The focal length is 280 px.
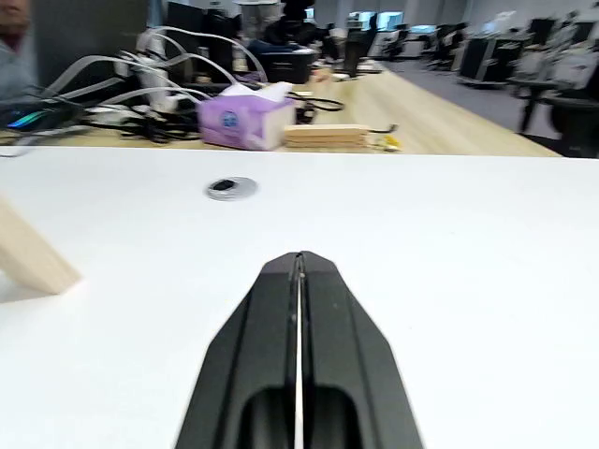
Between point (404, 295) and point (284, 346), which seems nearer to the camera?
point (284, 346)

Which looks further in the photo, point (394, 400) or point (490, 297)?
point (490, 297)

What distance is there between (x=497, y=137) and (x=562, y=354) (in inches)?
19.28

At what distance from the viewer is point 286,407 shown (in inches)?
2.23

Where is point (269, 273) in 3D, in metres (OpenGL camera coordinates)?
(-0.008, -0.009, -0.079)

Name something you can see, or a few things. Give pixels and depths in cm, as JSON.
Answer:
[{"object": "purple tissue box", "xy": [245, 119], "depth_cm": 41.1}]

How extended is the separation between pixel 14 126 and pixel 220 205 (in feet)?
1.422

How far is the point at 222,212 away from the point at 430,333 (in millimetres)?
203

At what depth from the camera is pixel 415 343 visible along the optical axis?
0.533 feet

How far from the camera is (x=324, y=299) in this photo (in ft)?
0.231

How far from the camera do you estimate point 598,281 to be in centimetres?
20.8

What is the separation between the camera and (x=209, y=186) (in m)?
0.318

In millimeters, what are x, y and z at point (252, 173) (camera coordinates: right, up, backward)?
(-59, 83, -351)

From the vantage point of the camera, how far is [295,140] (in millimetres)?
454

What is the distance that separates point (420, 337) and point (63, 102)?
0.649 m

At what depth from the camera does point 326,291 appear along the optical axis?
0.240 feet

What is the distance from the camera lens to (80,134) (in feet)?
1.589

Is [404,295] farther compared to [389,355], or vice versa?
[404,295]
